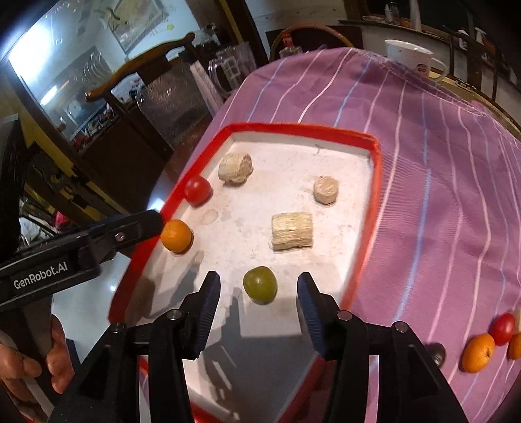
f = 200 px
[request] Quick check: is the green fruit located at [259, 281] narrow enough for fingers that open to 5 cm?
A: No B: Yes
[reply] B
[request] If the robot picked up the green fruit located at [259, 281], which way would it have to carry it in the image to reach the tray located at [257, 369], down or up?
A: down B: up
[reply] A
[request] To bring the red fruit located at [198, 188] over to the tray located at [257, 369], does the robot need to move it down or up in the image?
A: down B: up
[reply] A
[request] When the tray located at [257, 369] is the comparison point, does the red fruit located at [198, 188] sit closer to the camera or farther from it?
A: farther B: closer
[reply] A
